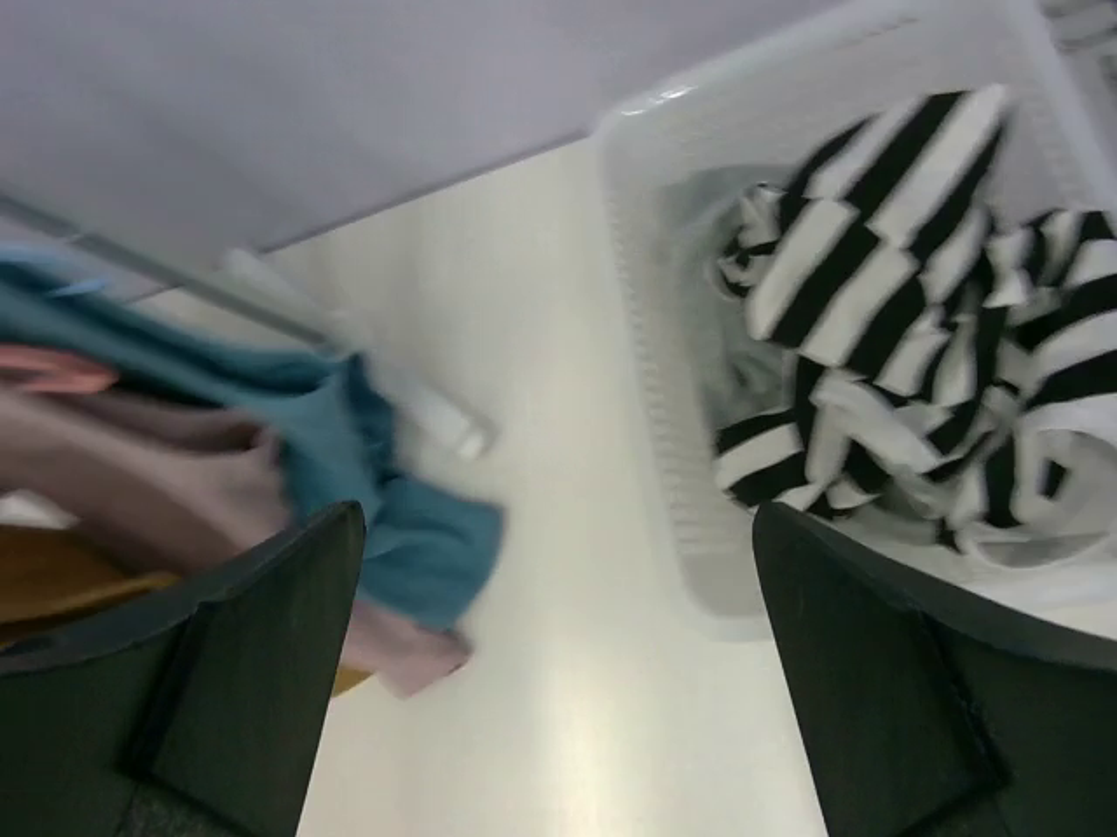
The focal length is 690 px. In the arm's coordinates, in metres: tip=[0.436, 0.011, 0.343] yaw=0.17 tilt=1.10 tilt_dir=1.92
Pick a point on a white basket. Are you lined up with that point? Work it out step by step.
White basket: pixel (655, 435)
Going straight down, the gripper lands at: (723, 547)
Gap right in the image ~ -0.034 m
Gap up in the image ~ 0.069 m
Image right, in the arm's axes = (cos(yaw), sin(yaw)) = (cos(0.17), sin(0.17)) = (0.986, 0.169)
Image up, in the arm's axes = (-sin(yaw), cos(yaw)) = (-0.169, 0.986)
Move = gap right * image right + gap up * image up = -0.034 * (0.986, 0.169) + 0.069 * (-0.169, 0.986) = (-0.045, 0.062) m
Target = tip + move = (0.436, 0.011) + (-0.045, 0.062) = (0.391, 0.073) m
Length of the move = sqrt((-0.045)**2 + 0.062**2) = 0.077 m
Lined up (within 0.02 m)? 0.077 >= 0.02, so no
